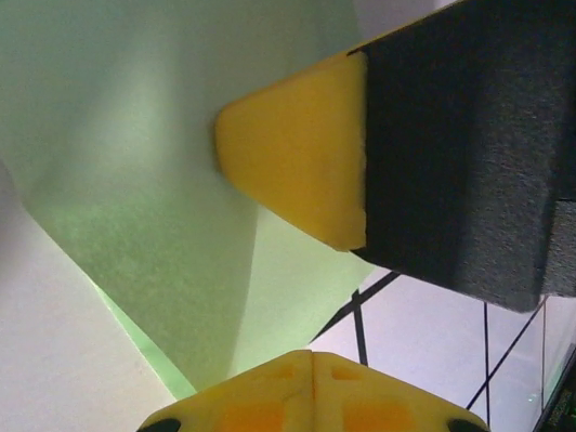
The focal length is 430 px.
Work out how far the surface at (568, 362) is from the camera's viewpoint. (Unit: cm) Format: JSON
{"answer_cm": 37.4}
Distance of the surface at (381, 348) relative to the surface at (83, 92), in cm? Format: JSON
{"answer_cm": 12.4}
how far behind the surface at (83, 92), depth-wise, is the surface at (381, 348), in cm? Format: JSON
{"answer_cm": 7.6}
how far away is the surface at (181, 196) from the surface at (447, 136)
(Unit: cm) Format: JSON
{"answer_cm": 5.4}
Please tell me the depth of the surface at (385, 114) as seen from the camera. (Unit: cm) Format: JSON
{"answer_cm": 6.7}
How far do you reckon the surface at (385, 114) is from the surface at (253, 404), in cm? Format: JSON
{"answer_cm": 5.2}
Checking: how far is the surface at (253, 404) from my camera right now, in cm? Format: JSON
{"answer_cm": 7.2}
